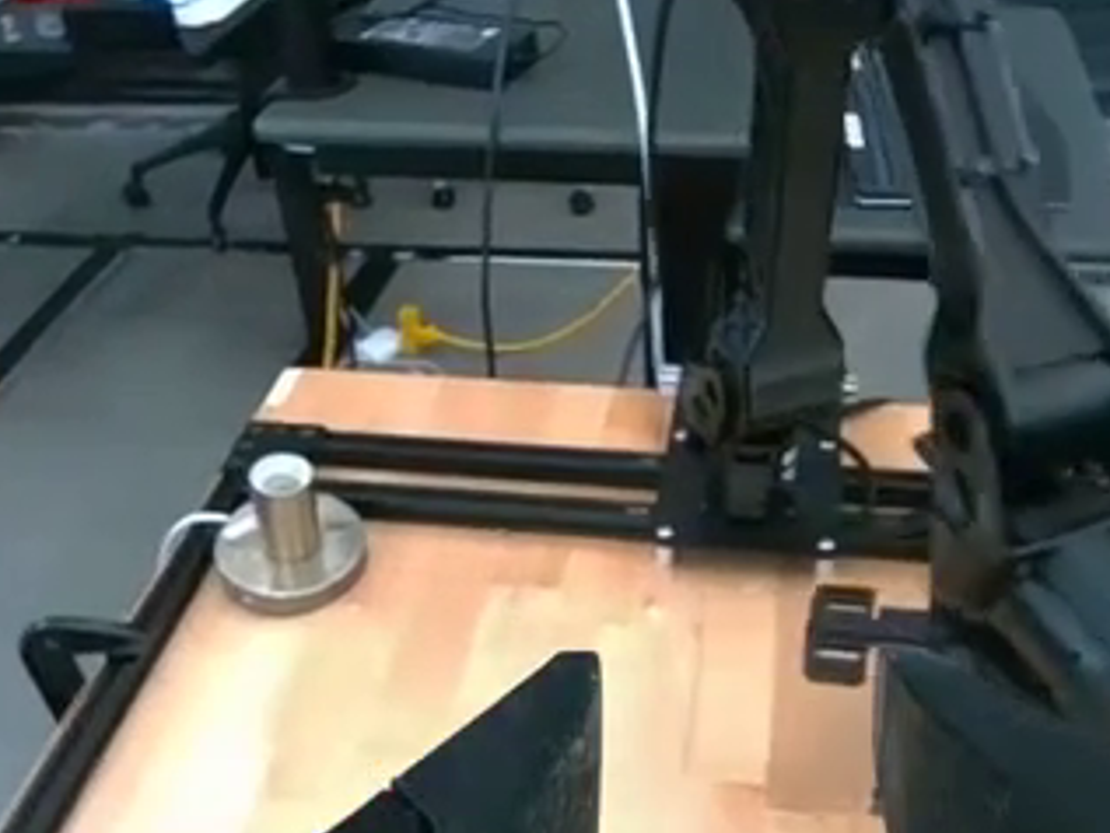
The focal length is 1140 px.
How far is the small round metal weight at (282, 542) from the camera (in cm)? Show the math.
Real size ≈ 8.2 cm
Edge pixels: (248, 505), (333, 597)
Size in the image = √((333 - 248)² + (597 - 505)²) = 125 px
Depth = focal length × real size / size in the image = 1140 × 8.2 / 125 = 74.8 cm
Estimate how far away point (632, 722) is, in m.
0.678
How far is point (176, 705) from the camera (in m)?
0.695
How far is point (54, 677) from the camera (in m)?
0.719
